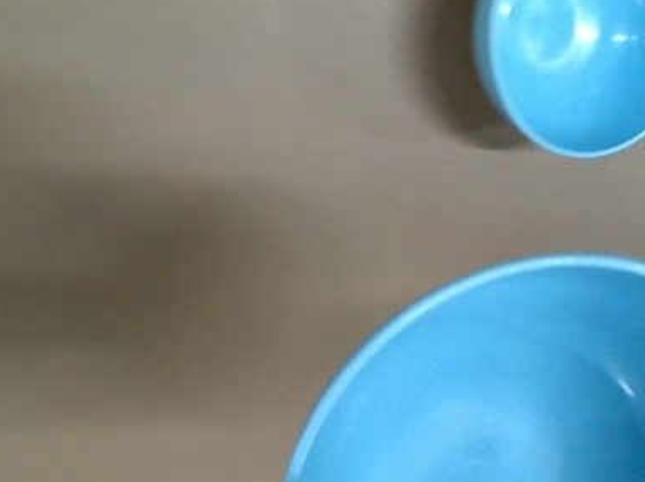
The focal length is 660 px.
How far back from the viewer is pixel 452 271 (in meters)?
0.420

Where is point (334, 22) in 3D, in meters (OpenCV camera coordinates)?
(0.006, -0.114, 0.353)

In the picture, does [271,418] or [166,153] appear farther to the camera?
[271,418]

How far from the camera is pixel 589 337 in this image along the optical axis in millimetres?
171

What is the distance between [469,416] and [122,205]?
0.230 meters

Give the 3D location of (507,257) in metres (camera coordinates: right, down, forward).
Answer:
(0.121, 0.011, 0.431)

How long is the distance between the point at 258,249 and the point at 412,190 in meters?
0.099

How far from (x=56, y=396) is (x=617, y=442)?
29.5 cm

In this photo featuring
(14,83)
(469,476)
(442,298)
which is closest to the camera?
(442,298)

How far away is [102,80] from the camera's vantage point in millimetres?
325

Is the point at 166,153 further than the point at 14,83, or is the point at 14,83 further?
the point at 166,153

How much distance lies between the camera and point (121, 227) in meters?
0.347

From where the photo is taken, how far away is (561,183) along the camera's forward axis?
427 mm

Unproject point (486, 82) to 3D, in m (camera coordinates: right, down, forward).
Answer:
(0.088, -0.085, 0.357)

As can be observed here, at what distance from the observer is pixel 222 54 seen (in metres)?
0.339

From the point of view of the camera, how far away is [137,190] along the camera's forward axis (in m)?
0.344

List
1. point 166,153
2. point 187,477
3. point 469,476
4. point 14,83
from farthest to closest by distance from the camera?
point 187,477
point 166,153
point 14,83
point 469,476

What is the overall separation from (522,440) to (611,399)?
0.088 feet

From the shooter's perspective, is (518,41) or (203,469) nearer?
(518,41)

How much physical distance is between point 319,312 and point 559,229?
172 millimetres

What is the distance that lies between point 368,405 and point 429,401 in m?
0.019

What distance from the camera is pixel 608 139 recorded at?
368 millimetres

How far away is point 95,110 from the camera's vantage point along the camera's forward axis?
327 millimetres
